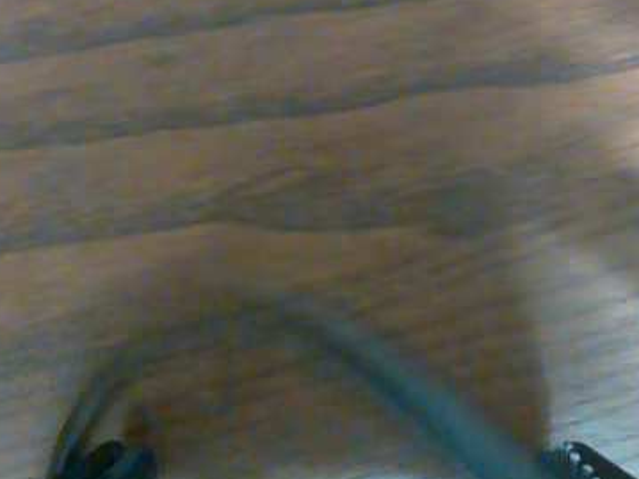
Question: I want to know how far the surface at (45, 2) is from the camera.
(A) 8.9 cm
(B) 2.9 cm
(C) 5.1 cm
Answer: (A)

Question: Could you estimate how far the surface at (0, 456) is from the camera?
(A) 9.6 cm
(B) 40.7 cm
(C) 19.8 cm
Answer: (A)

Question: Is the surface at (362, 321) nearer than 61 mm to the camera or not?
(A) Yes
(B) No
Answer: (B)

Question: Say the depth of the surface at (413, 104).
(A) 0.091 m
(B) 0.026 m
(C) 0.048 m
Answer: (A)

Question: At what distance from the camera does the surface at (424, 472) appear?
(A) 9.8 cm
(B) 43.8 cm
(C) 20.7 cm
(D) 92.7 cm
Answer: (A)

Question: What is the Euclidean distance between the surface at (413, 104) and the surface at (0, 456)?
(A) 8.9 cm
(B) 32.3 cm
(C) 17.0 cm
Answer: (A)

